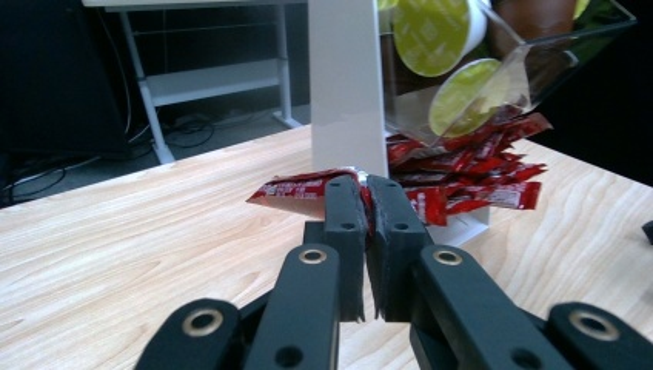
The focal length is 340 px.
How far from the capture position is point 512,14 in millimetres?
177

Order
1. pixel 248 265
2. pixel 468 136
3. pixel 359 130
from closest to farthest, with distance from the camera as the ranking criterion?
1. pixel 468 136
2. pixel 359 130
3. pixel 248 265

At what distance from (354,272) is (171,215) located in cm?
32.6

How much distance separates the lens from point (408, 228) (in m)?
0.079

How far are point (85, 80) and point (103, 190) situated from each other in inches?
47.17

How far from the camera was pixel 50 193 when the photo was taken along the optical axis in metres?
1.445

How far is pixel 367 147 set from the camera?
0.820 ft

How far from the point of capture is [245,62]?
6.672 ft

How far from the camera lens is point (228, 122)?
2.057 m

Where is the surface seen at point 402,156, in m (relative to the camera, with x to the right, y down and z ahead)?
(0.053, -0.020, 0.235)

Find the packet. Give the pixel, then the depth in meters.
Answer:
[301, 190], 0.161 meters

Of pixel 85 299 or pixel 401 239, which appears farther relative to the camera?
pixel 85 299

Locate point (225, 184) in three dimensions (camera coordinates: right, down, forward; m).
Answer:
(-0.122, -0.001, 0.404)

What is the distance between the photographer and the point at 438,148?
0.225 m

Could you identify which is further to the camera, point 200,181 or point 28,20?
point 28,20

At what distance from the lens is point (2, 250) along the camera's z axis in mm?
310

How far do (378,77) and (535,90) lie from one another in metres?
0.107

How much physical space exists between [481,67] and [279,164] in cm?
31.1
